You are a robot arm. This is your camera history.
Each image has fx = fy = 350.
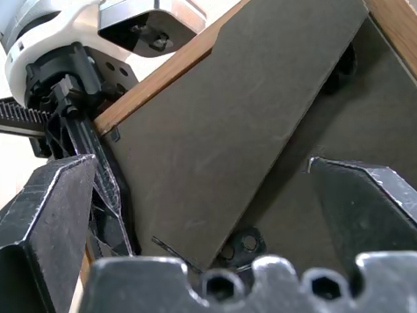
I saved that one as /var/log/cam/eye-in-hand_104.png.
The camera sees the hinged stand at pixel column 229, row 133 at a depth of 13.1 cm.
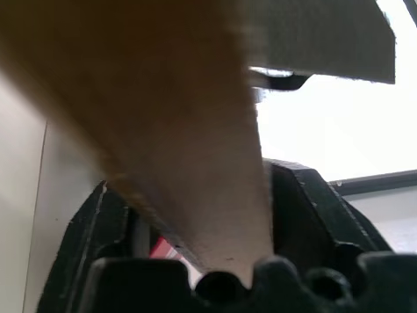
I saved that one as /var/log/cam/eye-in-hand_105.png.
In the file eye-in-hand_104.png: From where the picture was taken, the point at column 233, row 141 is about 13.0 cm away.
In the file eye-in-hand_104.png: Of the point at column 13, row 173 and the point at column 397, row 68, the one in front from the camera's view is the point at column 397, row 68.
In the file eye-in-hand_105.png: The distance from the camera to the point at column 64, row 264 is 6.5 cm.
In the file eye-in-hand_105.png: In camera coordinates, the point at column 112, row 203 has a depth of 7.2 cm.
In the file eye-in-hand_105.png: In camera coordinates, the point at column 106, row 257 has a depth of 6.5 cm.
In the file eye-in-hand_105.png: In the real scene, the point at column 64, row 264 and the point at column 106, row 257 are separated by 0.9 cm, point to point.
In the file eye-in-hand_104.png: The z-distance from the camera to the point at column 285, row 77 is 12.2 cm.
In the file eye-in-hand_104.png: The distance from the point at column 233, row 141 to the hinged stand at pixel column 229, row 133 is 0.4 cm.
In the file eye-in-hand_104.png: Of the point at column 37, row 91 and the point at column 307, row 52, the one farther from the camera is the point at column 37, row 91.
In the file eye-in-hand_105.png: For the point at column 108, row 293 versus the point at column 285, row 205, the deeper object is the point at column 285, row 205.
